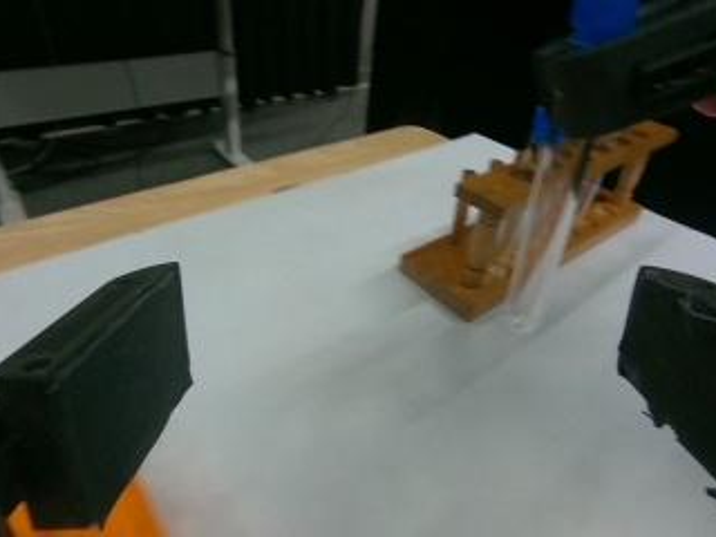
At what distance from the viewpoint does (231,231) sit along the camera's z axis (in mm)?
376

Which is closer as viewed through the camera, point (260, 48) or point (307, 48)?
point (260, 48)

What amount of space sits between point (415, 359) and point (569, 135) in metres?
0.178

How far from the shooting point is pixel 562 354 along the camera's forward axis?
29.8 cm

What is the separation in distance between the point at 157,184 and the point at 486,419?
166.2 centimetres

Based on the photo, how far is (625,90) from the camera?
0.127m

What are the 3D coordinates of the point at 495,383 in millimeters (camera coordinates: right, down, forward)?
(78, 65, 274)

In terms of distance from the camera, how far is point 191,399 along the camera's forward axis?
0.250 m

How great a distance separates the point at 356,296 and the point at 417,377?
75 millimetres

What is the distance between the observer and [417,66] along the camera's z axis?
1.347 meters

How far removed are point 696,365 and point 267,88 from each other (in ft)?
8.111

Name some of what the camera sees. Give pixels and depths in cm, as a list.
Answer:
- brown wooden rack (491, 189): 28.1 cm

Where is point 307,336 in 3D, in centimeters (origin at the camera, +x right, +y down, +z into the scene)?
(-3.0, 4.1, 29.3)

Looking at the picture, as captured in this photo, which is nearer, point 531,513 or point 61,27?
point 531,513

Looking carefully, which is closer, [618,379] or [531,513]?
[531,513]

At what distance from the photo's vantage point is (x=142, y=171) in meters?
1.752

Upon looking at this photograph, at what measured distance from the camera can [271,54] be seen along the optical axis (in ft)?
7.398

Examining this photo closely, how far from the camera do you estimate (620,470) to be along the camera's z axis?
0.775ft
